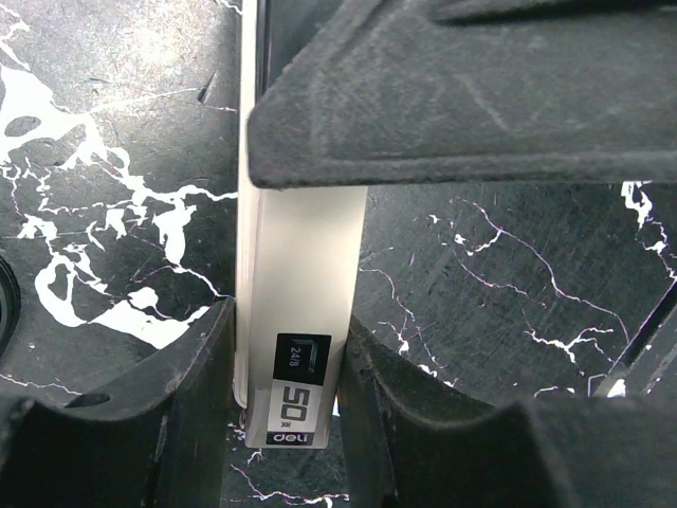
pixel 297,249 or pixel 235,289 in front = Pixel 297,249.
lens-to-pixel 202,327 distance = 0.12 m.
pixel 284,243 vs pixel 488,304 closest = Pixel 284,243.
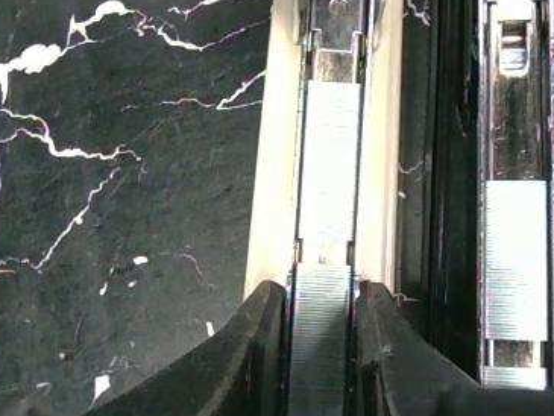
pixel 40,6 or pixel 531,87 in front = Pixel 531,87.
lens-to-pixel 387,113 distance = 0.15 m.
pixel 407,230 vs pixel 542,31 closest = Pixel 542,31.
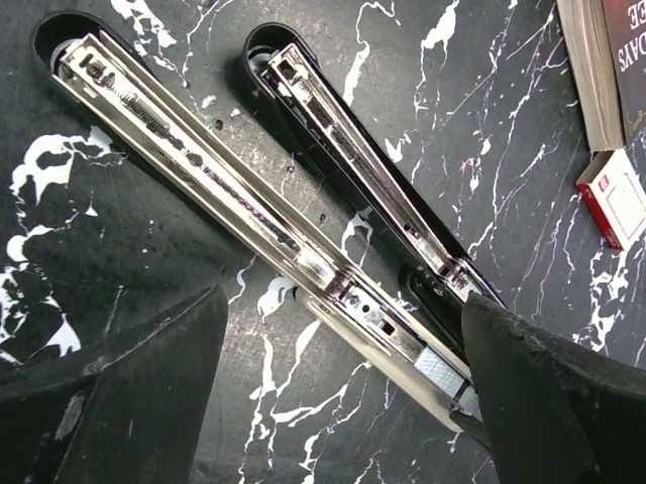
pixel 368,290 or pixel 628,462 in front = Pixel 628,462.
lens-to-pixel 164,89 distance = 0.16 m.
pixel 40,461 vs pixel 333,383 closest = Pixel 40,461.
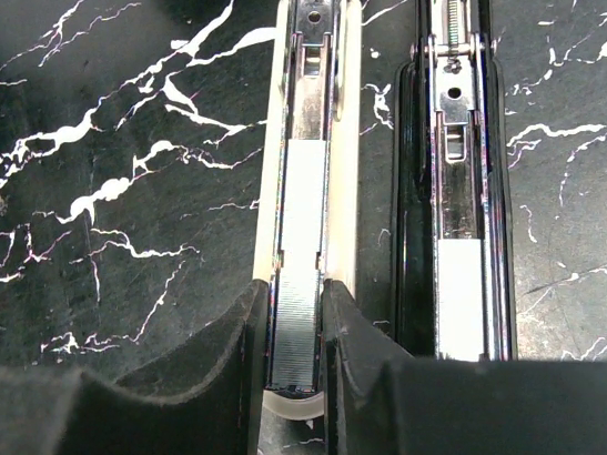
pixel 38,8 or pixel 344,368 in front = Pixel 344,368.
lens-to-pixel 473,201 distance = 0.14 m.
